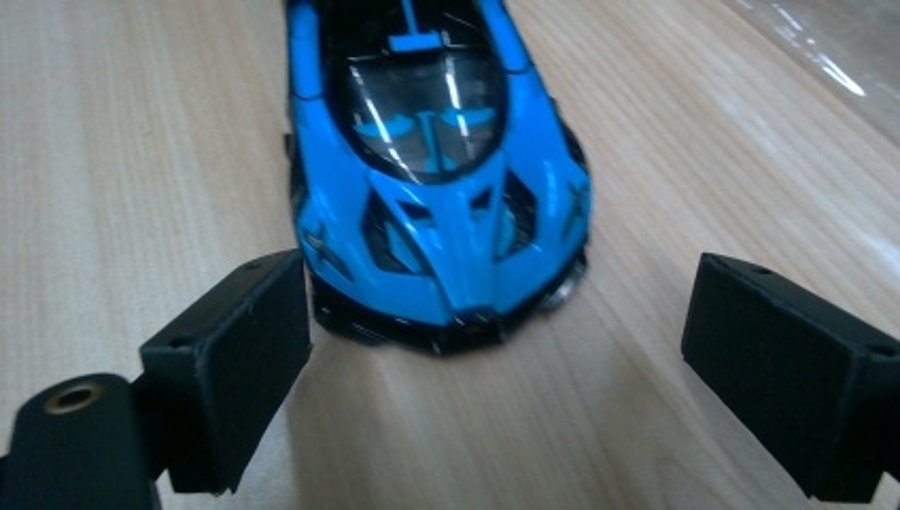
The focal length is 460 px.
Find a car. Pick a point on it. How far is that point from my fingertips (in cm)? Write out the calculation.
Where the fingertips would meet: at (485, 281), depth ≈ 11.2 cm
Car: at (442, 175), depth ≈ 9.1 cm
Ahead = object depth − fingertip depth = 9.1 − 11.2 = -2.1 cm
Right of the fingertips ≈ -1.0 cm
Down from the fingertips ≈ -2.2 cm
Straight-line distance = √(ahead² + right² + down²) = √((-2.1)² + (-1.0)² + (-2.2)²) = 3.2 cm
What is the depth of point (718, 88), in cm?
15.5
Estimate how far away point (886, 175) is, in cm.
14.0
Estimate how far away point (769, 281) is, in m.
0.08
